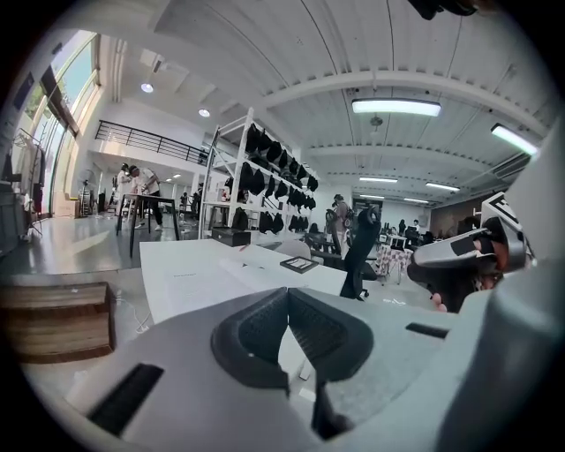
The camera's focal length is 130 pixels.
Question: distance from point (219, 244) to point (386, 135)? (Unit: cm) Reply in plain English.
Answer: About 352 cm, straight-line.

Question: distance from point (293, 282) to point (257, 104)? (Unit: cm) Reply in plain English.
Answer: About 249 cm, straight-line.

Question: distance from point (190, 261) to point (227, 162)? (Unit: cm) Reply in plain English.
Answer: About 112 cm, straight-line.

